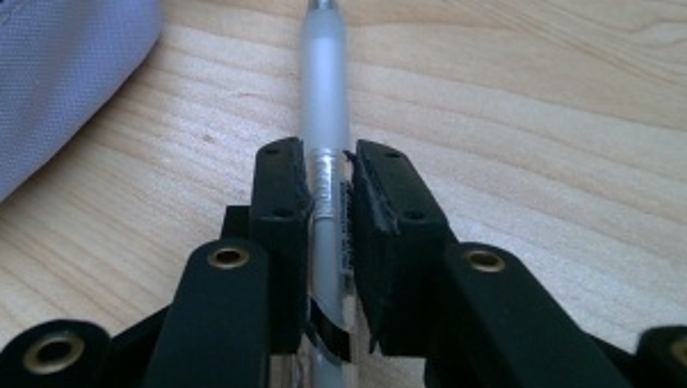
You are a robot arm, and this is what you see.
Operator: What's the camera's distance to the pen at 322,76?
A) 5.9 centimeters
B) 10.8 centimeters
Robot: B
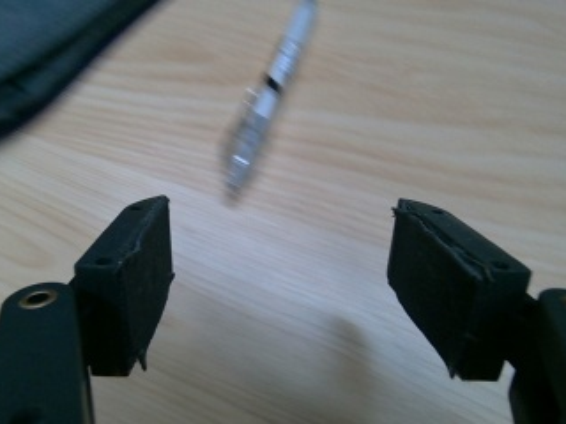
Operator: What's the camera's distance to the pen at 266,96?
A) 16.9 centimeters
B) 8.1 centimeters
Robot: A
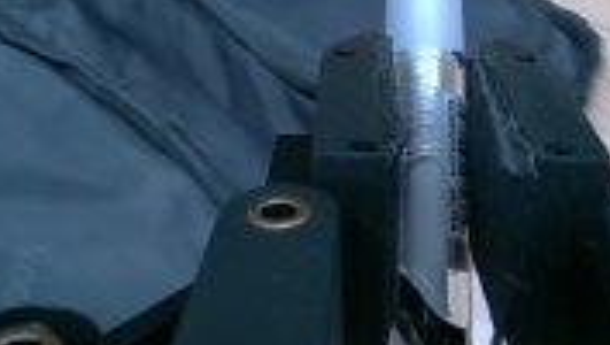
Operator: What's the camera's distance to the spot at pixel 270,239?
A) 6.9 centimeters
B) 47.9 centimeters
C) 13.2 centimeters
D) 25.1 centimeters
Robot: A
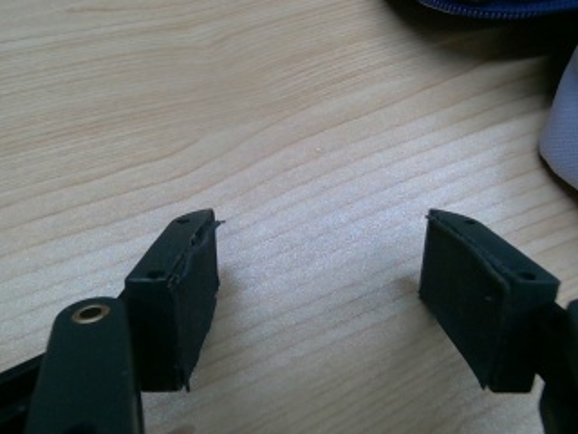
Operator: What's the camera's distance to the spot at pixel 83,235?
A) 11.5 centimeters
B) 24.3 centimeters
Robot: A
